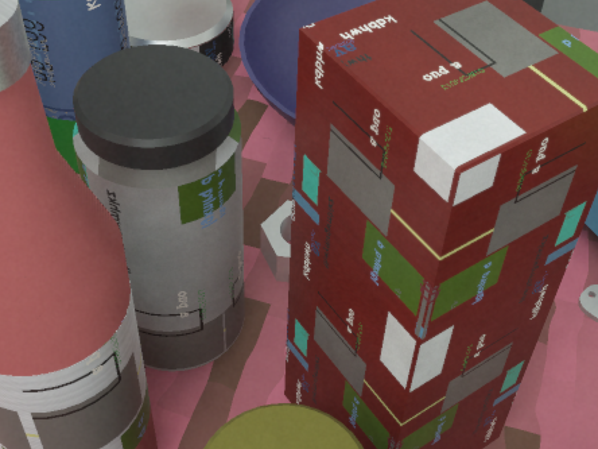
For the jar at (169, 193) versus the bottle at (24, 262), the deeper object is the jar.
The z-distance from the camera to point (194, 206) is 33.2 centimeters.
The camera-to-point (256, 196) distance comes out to 49.3 centimeters.
